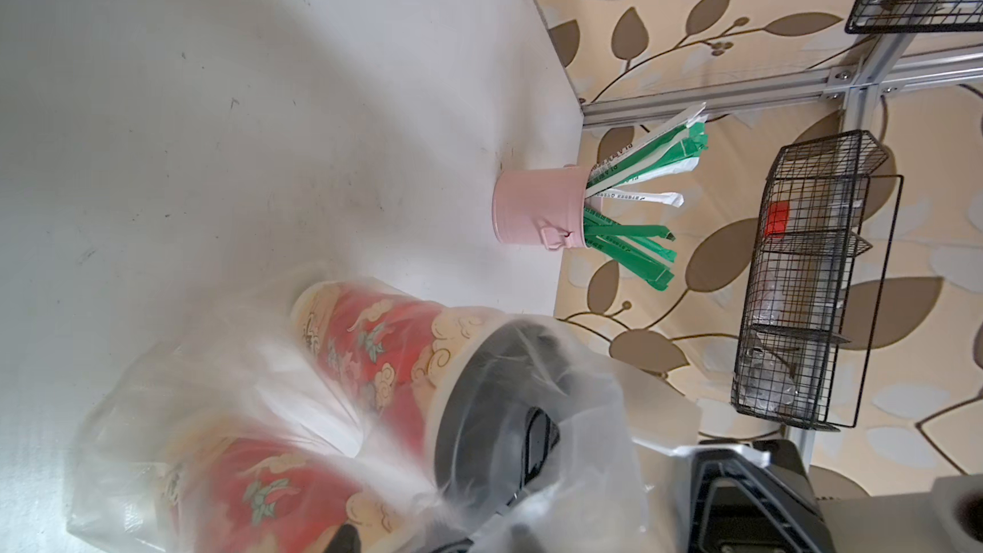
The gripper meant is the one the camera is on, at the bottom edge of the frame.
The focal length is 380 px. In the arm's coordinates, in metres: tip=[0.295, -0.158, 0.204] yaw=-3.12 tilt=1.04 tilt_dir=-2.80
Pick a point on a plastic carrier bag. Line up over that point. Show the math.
Plastic carrier bag: at (227, 485)
Going straight down, the gripper lands at: (124, 396)
Gap right in the image ≈ 0.006 m
Gap up in the image ≈ -0.024 m
Image right, in the arm's axes = (cos(yaw), sin(yaw)) = (cos(-3.12), sin(-3.12)) = (-1.000, -0.022)
Image up, in the arm's axes = (-sin(yaw), cos(yaw)) = (0.022, -1.000)
Move = gap right · image right + gap up · image up = 0.006 · (-1.000, -0.022) + (-0.024) · (0.022, -1.000) = (-0.007, 0.024) m
New position = tip + move = (0.295, -0.158) + (-0.007, 0.024) = (0.288, -0.134) m
Distance to move = √((-0.007)² + 0.024²) = 0.025 m
Already lined up (within 0.02 m)? 0.025 ≥ 0.02, so no
